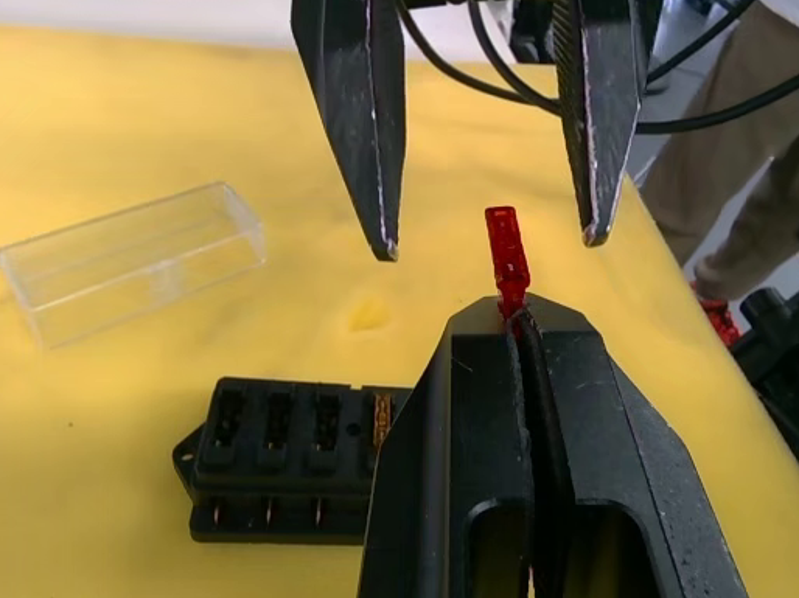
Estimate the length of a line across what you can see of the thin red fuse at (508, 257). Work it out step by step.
Physical size ≈ 1.4 cm
Edge pixels: (501, 206), (517, 309)
Size in pixels = √((517 - 501)² + (309 - 206)²) = 104 px
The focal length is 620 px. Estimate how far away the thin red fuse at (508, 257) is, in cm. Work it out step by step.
Distance from the camera = focal length × physical size / size in pixels = 620 × 1.4 / 104 = 8.3 cm
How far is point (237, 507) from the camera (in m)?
0.173
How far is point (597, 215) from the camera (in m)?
0.090
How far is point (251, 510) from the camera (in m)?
0.173
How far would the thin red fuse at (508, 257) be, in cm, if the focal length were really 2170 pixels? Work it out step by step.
Distance from the camera = focal length × physical size / size in pixels = 2170 × 1.4 / 104 = 29.2 cm
